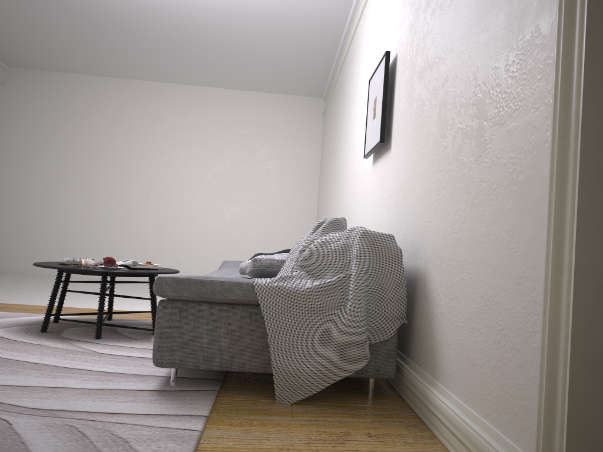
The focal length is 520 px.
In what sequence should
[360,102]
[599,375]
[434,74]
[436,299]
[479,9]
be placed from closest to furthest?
[599,375], [479,9], [436,299], [434,74], [360,102]

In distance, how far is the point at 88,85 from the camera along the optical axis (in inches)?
328

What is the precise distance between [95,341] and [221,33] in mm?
4386

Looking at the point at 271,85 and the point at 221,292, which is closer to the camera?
the point at 221,292

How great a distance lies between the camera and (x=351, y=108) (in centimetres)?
520

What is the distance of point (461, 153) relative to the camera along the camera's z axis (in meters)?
1.94

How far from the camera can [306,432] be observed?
1869 mm

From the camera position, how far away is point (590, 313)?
45.4 inches

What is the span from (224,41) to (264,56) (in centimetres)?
61

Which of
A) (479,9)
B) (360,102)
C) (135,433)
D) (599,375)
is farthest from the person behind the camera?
(360,102)

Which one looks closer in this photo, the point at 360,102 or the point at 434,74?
the point at 434,74

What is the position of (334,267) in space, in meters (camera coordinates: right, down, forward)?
(0.06, 0.18, 2.34)

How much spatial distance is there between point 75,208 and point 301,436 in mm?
7535

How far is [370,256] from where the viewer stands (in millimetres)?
2324

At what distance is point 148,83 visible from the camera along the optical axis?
27.6ft

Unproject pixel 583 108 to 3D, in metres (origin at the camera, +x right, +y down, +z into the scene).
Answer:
(0.59, -0.27, 1.17)

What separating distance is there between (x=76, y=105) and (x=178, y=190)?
6.89 ft

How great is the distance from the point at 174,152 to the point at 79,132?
1.51m

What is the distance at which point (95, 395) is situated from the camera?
209 cm

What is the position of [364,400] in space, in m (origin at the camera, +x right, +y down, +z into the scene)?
(0.19, 0.78, 2.33)

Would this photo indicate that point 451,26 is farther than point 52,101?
No

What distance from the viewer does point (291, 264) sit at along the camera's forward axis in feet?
8.91

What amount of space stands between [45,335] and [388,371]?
7.25ft
